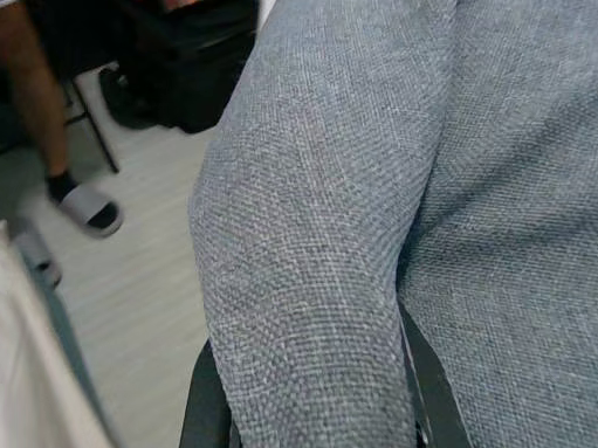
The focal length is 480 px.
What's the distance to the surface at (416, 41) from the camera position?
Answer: ~4.7 in.
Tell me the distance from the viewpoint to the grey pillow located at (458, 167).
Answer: ~4.5 in.
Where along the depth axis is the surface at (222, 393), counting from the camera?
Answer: ~2.6 in.
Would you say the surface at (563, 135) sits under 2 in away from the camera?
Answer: No.
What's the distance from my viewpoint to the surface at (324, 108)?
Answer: ~4.0 in.
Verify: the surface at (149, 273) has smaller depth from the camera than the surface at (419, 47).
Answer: No.
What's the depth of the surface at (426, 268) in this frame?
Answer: ~4.3 in.
